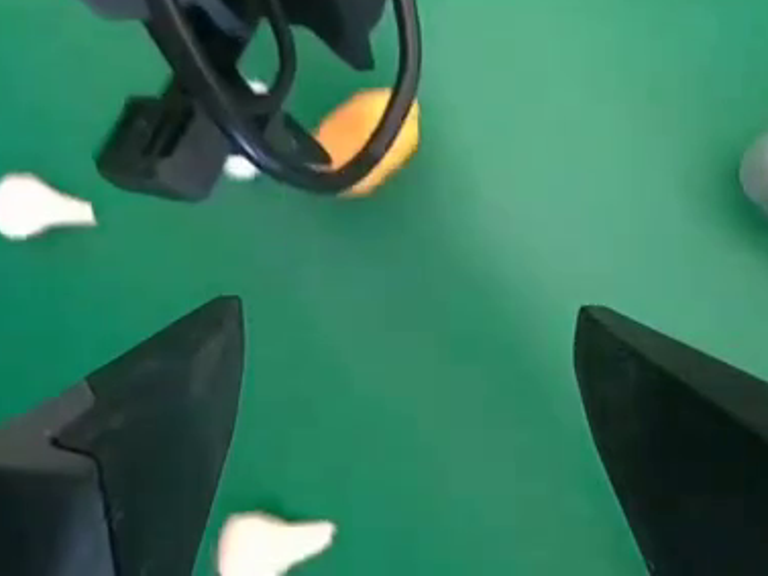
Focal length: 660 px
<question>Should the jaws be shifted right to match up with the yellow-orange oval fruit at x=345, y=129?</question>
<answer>No.</answer>
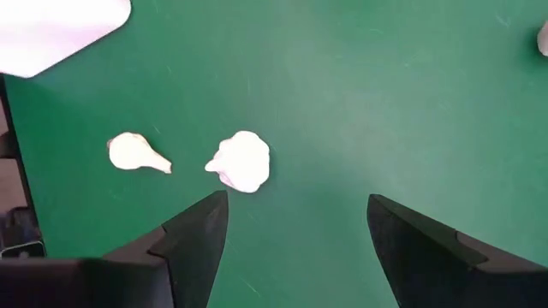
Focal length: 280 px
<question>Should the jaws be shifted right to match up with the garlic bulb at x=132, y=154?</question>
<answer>No.</answer>
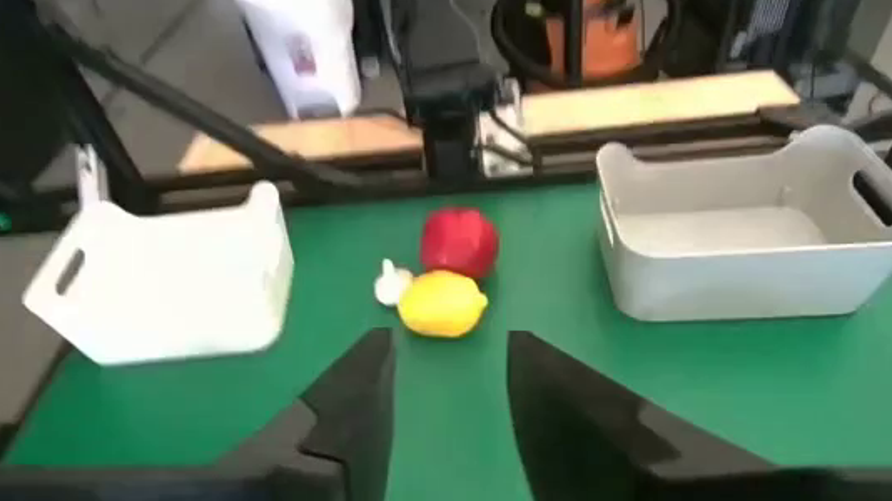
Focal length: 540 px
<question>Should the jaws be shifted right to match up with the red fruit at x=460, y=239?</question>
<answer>Yes.</answer>
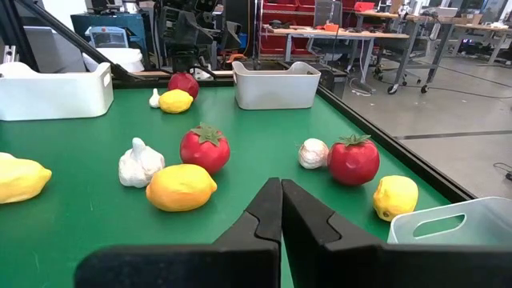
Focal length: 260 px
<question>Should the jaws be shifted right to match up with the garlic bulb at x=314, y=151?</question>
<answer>Yes.</answer>
